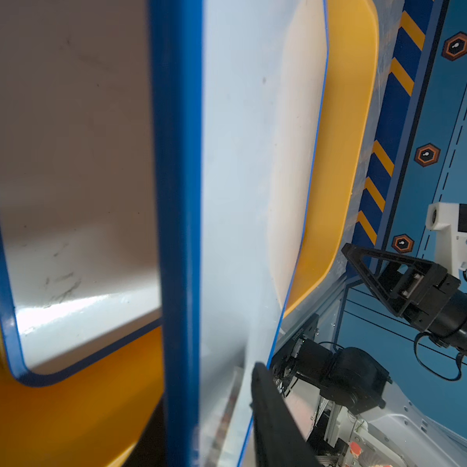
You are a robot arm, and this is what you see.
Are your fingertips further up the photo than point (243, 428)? Yes.
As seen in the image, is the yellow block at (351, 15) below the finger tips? No.
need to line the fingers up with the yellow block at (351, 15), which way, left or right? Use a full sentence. To center on the yellow block at (351, 15), the arm must translate right.
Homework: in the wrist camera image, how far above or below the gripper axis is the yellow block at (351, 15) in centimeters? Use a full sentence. In the end effector frame, the vertical misalignment between the approach axis and the yellow block at (351, 15) is 14.0 centimeters up.
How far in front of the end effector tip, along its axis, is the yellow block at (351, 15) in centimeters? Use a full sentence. Counting only the direction the gripper points, the yellow block at (351, 15) is ahead of the jaw tips by 21.6 centimeters.
